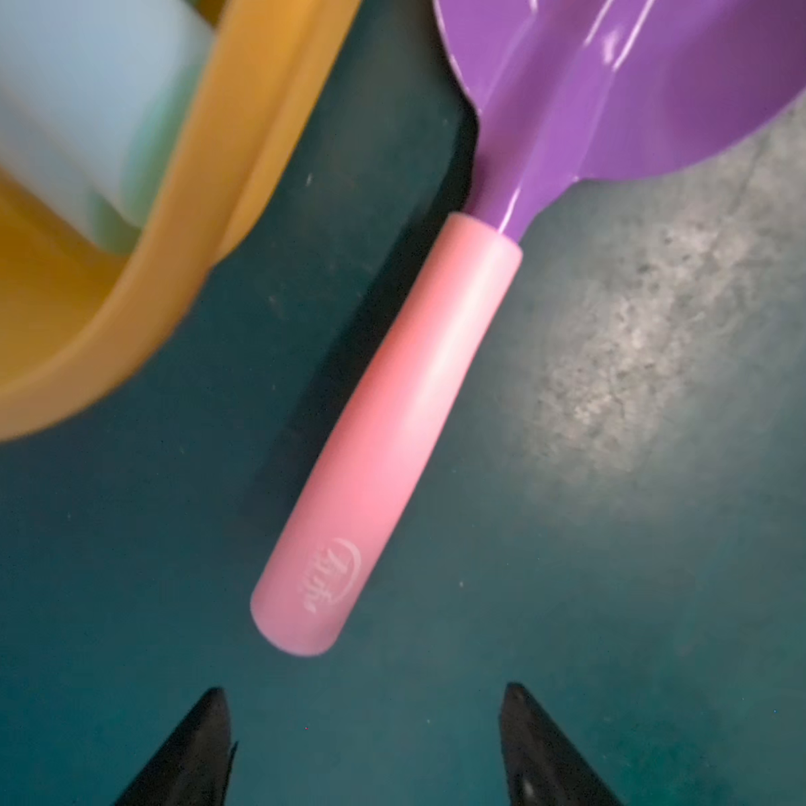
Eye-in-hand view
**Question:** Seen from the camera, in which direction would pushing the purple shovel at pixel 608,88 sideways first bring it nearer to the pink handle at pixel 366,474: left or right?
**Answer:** left

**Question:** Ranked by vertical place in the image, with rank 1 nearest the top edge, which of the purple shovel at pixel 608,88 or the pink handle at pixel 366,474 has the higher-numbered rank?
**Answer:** the pink handle

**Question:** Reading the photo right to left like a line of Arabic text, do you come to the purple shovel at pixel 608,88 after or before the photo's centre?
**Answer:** before

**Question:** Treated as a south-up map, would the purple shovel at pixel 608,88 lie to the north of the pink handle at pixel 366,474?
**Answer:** no

